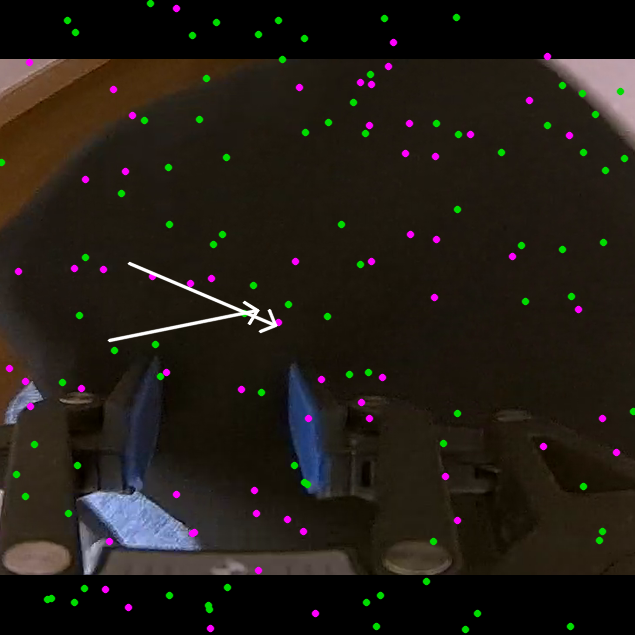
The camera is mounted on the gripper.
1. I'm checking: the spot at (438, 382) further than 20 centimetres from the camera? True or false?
False
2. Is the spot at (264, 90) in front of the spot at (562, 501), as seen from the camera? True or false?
False
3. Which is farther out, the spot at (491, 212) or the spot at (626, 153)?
The spot at (626, 153)
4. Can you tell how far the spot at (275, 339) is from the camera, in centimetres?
14.7 centimetres
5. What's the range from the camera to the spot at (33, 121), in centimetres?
126.6 centimetres
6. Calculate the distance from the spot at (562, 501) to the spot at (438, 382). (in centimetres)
7.9 centimetres
